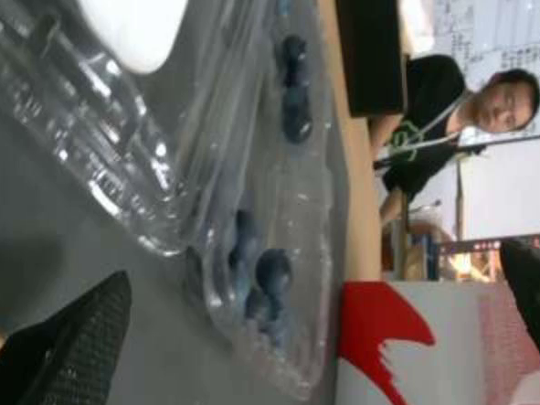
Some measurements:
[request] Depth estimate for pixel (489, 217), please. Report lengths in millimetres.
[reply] 2987
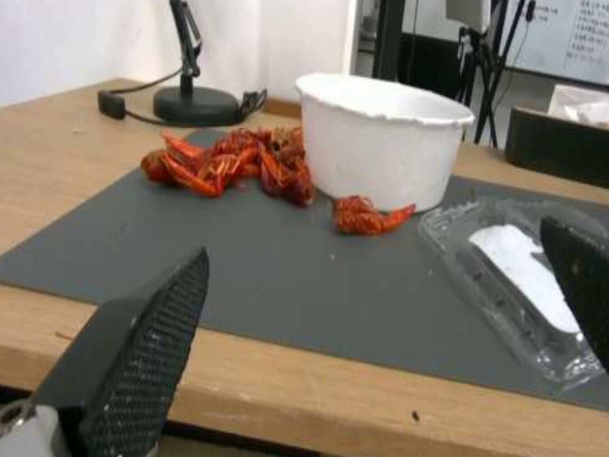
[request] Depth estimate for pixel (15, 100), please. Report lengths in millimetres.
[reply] 917
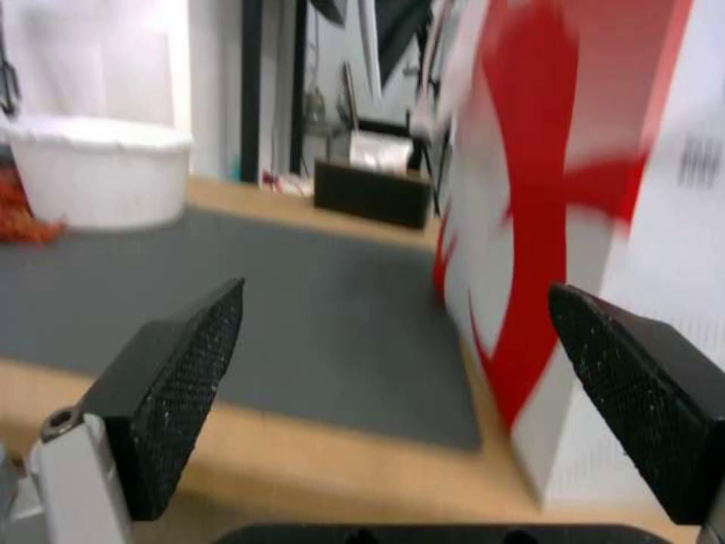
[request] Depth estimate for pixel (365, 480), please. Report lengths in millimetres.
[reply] 204
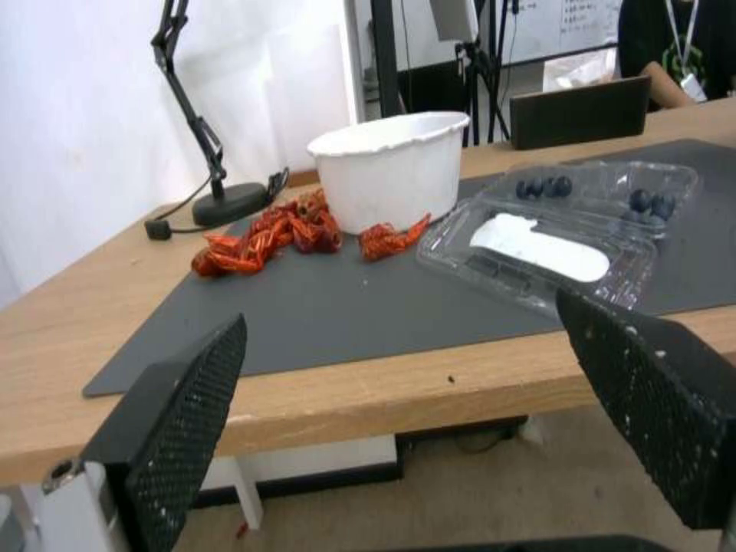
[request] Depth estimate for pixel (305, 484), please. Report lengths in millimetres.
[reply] 1166
